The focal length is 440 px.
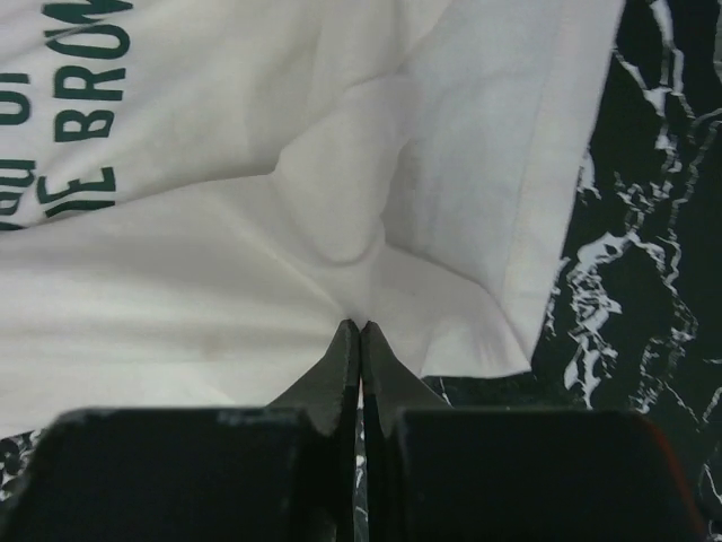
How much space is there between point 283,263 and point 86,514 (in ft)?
0.54

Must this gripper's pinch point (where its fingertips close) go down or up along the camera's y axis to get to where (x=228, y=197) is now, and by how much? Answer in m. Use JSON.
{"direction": "up", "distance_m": 0.053}

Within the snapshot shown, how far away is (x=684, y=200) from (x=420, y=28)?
14.8cm

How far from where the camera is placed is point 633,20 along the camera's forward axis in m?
0.18

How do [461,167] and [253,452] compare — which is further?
[461,167]

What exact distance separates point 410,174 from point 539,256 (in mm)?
76

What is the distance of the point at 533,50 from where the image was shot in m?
0.19

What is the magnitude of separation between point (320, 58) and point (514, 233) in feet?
0.38

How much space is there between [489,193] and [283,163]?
9.3 centimetres

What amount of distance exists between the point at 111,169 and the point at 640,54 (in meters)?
0.23

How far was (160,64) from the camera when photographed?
17.8 centimetres

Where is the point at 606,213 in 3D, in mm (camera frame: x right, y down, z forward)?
(115, -29, 209)

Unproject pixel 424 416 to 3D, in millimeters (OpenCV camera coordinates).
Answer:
(5, 11, 34)

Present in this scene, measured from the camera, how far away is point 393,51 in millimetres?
178

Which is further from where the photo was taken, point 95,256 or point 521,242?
point 521,242

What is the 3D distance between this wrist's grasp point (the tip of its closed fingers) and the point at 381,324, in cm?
5.7

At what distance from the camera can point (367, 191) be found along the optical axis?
0.591 ft

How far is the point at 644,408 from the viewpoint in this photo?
0.24 m

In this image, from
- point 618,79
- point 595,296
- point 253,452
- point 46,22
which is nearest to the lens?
point 253,452

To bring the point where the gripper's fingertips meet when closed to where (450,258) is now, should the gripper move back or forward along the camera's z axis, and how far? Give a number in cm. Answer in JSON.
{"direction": "forward", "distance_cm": 6.4}

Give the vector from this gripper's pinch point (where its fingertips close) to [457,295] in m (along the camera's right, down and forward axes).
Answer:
(0.047, -0.010, 0.067)

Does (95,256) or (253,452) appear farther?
(95,256)

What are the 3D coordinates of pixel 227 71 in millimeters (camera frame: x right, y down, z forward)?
(-57, -83, 179)

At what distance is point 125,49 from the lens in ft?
0.57

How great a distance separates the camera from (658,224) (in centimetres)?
21.2

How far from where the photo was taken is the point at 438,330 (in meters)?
0.22

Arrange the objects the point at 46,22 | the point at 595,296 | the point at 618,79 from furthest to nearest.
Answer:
1. the point at 595,296
2. the point at 618,79
3. the point at 46,22
